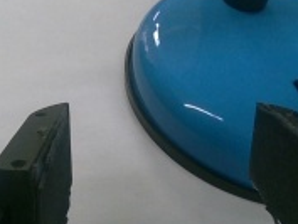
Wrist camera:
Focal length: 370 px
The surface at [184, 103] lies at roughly 150 millimetres from the camera.
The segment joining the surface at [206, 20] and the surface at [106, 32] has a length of 57 millimetres.
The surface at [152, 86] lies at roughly 158 millimetres from the camera.
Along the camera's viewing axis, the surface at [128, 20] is 220 millimetres out.
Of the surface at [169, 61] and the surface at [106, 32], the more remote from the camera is the surface at [106, 32].
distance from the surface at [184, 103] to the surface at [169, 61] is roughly 23 millimetres
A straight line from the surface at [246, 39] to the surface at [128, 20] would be 74 millimetres long.
